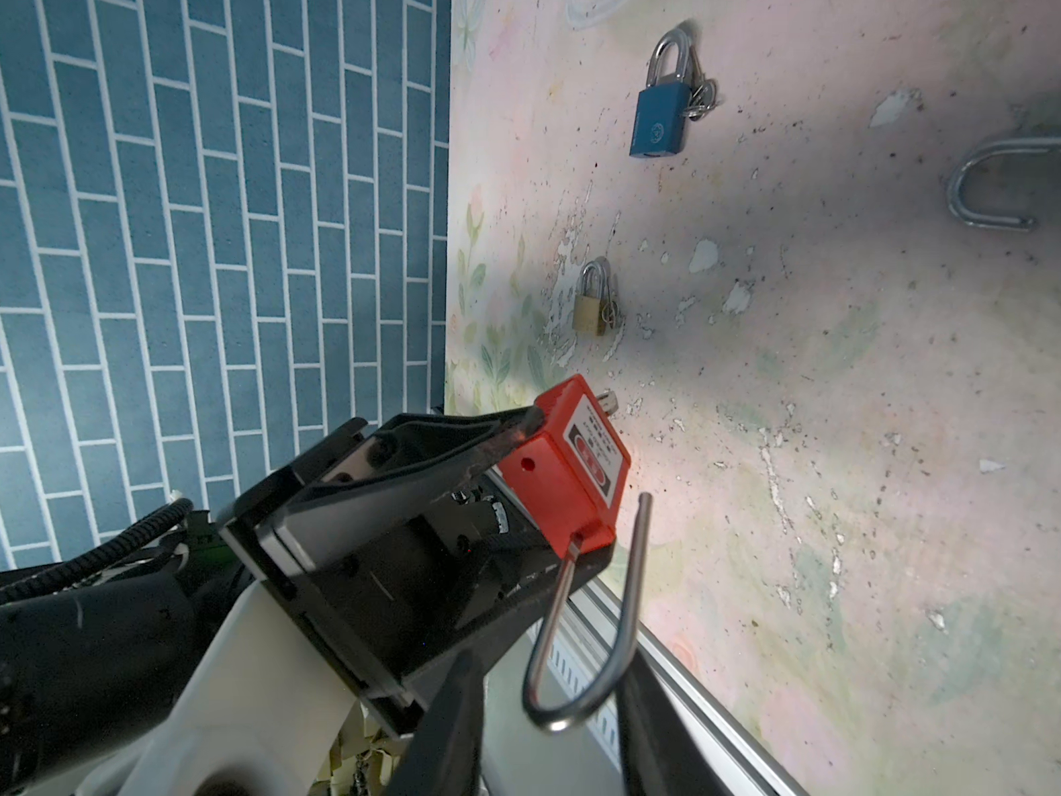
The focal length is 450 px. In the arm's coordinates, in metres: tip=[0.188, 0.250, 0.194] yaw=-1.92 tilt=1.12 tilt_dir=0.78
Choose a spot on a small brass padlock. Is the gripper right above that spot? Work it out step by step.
Small brass padlock: at (595, 307)
Going straight down, the gripper lands at: (939, 531)
Offset right in the picture ≈ -0.213 m
Offset up in the picture ≈ 0.108 m
Picture right, in the arm's axes = (cos(yaw), sin(yaw)) = (cos(-1.92), sin(-1.92)) = (-0.342, -0.940)
Picture up, in the arm's axes = (-sin(yaw), cos(yaw)) = (0.940, -0.342)
Move = offset right × picture right + offset up × picture up = -0.213 × (-0.342, -0.940) + 0.108 × (0.940, -0.342) = (0.174, 0.163) m
New position = tip + move = (0.188, 0.250) + (0.174, 0.163) = (0.362, 0.413) m
Length of the move = √(0.174² + 0.163²) = 0.238 m
Lined up (within 0.02 m)? 0.238 ≥ 0.02, so no
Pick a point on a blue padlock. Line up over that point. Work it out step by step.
Blue padlock: at (663, 100)
Going straight down, the gripper lands at: (939, 531)
Offset right in the picture ≈ -0.135 m
Offset up in the picture ≈ 0.213 m
Picture right, in the arm's axes = (cos(yaw), sin(yaw)) = (cos(-1.92), sin(-1.92)) = (-0.342, -0.940)
Picture up, in the arm's axes = (-sin(yaw), cos(yaw)) = (0.940, -0.342)
Move = offset right × picture right + offset up × picture up = -0.135 × (-0.342, -0.940) + 0.213 × (0.940, -0.342) = (0.246, 0.054) m
New position = tip + move = (0.188, 0.250) + (0.246, 0.054) = (0.434, 0.304) m
Length of the move = √(0.246² + 0.054²) = 0.252 m
Lined up already (within 0.02 m)? 0.252 ≥ 0.02, so no
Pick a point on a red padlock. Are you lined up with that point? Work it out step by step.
Red padlock: at (564, 472)
Going straight down, the gripper lands at: (939, 531)
Offset right in the picture ≈ -0.029 m
Offset up in the picture ≈ 0.032 m
Picture right, in the arm's axes = (cos(yaw), sin(yaw)) = (cos(-1.92), sin(-1.92)) = (-0.342, -0.940)
Picture up, in the arm's axes = (-sin(yaw), cos(yaw)) = (0.940, -0.342)
Move = offset right × picture right + offset up × picture up = -0.029 × (-0.342, -0.940) + 0.032 × (0.940, -0.342) = (0.040, 0.016) m
New position = tip + move = (0.188, 0.250) + (0.040, 0.016) = (0.228, 0.266) m
Length of the move = √(0.040² + 0.016²) = 0.043 m
Lined up (within 0.02 m)? 0.043 ≥ 0.02, so no
